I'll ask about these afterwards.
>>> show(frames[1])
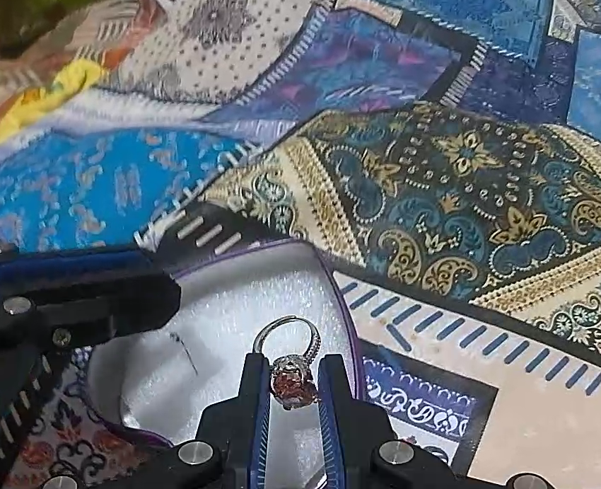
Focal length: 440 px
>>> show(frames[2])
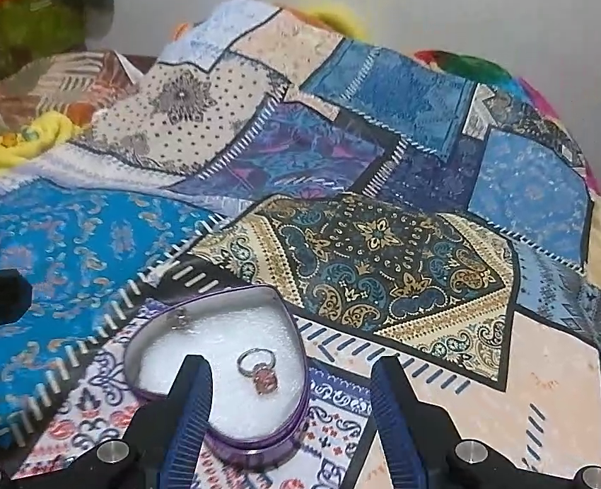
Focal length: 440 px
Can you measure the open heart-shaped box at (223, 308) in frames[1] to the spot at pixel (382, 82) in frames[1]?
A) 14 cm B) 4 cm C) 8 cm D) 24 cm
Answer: D)
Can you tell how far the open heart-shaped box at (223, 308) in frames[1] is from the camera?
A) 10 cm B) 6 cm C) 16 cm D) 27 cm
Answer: C)
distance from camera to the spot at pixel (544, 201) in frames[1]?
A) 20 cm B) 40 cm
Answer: A)
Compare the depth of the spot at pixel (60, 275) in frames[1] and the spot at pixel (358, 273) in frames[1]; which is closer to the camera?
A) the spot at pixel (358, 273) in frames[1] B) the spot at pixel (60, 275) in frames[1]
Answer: B)
